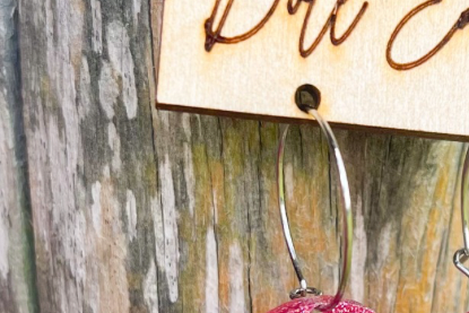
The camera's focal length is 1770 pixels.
Need depth of the earring hook loop at (338, 165) from the camera. 7.9 inches.
For this image, determine the depth of pixel (145, 10). 8.5 inches.
Guess how far pixel (162, 222) is from the lens. 8.7 inches.
Give me the range from the camera to pixel (27, 281). 9.3 inches.
Find the distance between pixel (208, 140) and the camera. 8.6 inches.
Give an estimate of the distance between the earring hook loop at (338, 165) and pixel (145, 10). 1.3 inches.
